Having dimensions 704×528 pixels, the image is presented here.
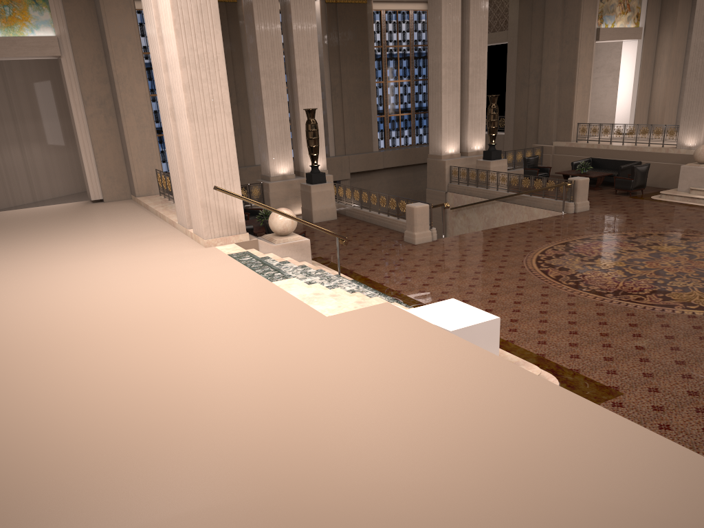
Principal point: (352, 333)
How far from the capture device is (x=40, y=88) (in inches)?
771

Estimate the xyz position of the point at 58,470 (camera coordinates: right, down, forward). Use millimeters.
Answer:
(-1943, 906, 4005)

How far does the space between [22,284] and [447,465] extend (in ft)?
22.9

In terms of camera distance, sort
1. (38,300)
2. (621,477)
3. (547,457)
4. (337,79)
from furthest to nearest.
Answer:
1. (337,79)
2. (38,300)
3. (547,457)
4. (621,477)

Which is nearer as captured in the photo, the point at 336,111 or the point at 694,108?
the point at 694,108

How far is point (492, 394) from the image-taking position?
4627 mm

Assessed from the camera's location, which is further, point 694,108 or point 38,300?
point 694,108

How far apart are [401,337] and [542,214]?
37.7ft

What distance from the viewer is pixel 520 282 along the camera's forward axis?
10217mm

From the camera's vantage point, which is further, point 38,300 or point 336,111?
point 336,111

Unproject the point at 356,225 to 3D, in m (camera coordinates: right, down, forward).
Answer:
(0.11, -2.70, 15.21)

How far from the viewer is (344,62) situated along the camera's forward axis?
23527 millimetres

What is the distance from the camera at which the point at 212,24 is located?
28.7 feet

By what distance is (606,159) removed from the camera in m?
19.0

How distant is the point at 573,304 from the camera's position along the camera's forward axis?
358 inches

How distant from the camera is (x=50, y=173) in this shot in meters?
20.5

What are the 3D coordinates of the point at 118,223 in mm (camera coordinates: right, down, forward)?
(-4672, -2211, 12124)

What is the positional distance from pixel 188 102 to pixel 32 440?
617 cm

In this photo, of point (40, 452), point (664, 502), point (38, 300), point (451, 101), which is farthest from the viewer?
point (451, 101)

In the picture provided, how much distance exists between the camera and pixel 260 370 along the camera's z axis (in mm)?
5282

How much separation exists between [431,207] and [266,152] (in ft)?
18.7

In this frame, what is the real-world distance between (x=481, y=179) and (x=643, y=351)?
11420 millimetres

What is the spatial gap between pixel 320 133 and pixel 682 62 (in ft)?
47.7
